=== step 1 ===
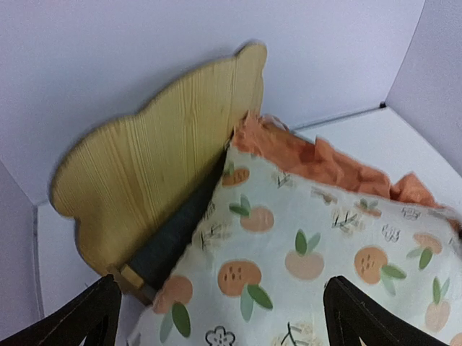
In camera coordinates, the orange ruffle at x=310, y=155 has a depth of seventeen inches.
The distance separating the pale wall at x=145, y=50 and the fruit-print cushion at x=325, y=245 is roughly fourteen inches.
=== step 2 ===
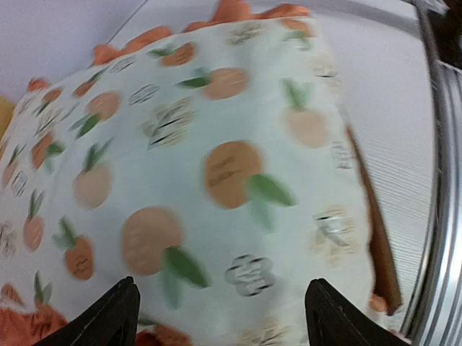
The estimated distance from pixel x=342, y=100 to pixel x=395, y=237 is eight inches.
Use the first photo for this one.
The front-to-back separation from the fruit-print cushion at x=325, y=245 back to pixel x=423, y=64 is fifteen inches.
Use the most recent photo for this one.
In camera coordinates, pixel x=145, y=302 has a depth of five inches.
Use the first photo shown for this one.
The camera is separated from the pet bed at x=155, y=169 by ten inches.
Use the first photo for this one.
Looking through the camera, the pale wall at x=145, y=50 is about thirteen inches away.
